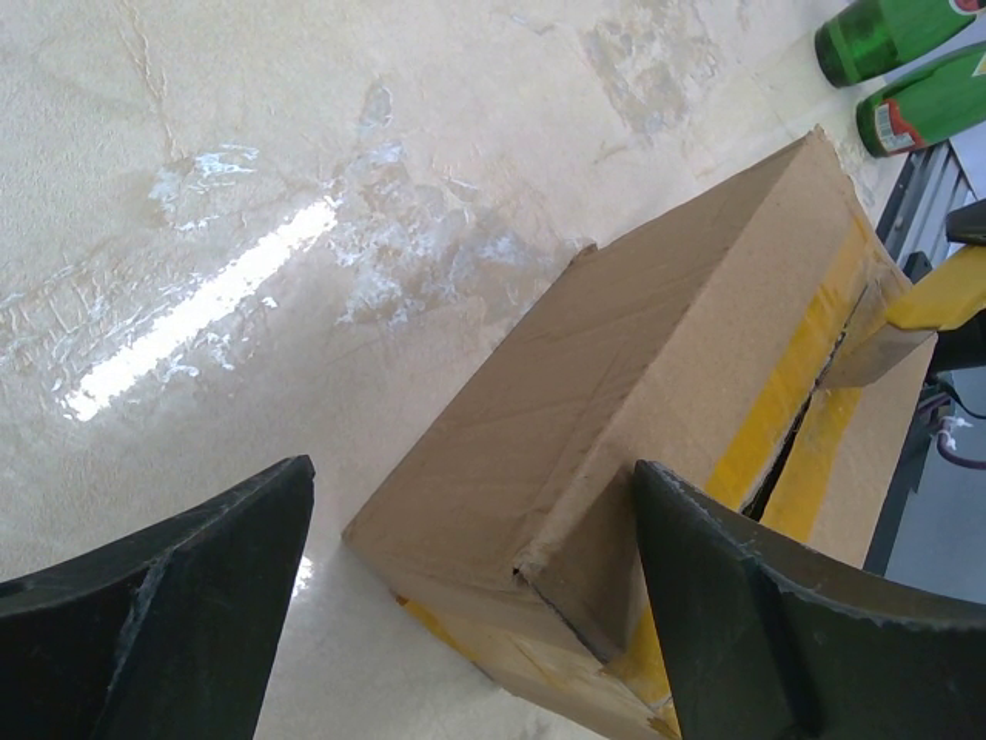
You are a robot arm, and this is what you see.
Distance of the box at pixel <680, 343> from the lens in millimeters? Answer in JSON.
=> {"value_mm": 167}
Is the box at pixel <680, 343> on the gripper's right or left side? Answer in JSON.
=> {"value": "right"}
